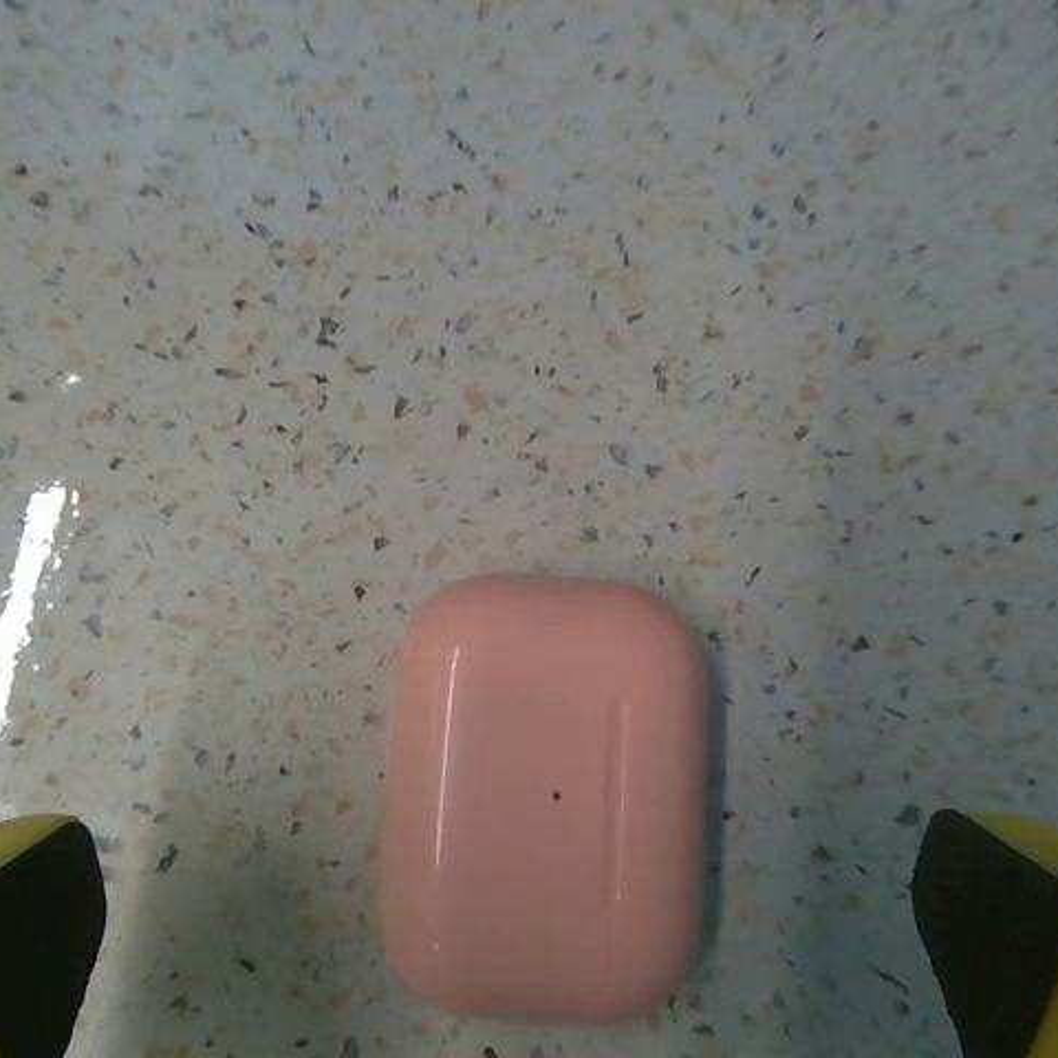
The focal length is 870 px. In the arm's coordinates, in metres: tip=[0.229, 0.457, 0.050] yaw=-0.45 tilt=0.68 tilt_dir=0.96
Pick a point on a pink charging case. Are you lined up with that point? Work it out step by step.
Pink charging case: pixel (547, 754)
Spot straight below the gripper: (489, 838)
Error right in the picture: about 0.008 m
Error up in the picture: about 0.011 m
Picture right, in the arm's axes = (cos(yaw), sin(yaw)) = (cos(-0.45), sin(-0.45)) = (0.900, -0.435)
Picture up, in the arm's axes = (-sin(yaw), cos(yaw)) = (0.435, 0.900)
Move = error right * picture right + error up * picture up = 0.008 * (0.900, -0.435) + 0.011 * (0.435, 0.900) = (0.012, 0.006) m
Target = tip + move = (0.229, 0.457) + (0.012, 0.006) = (0.241, 0.463) m
Distance to move = sqrt(0.012^2 + 0.006^2) = 0.013 m
Lined up (within 0.02 m)? 0.013 < 0.02, so yes
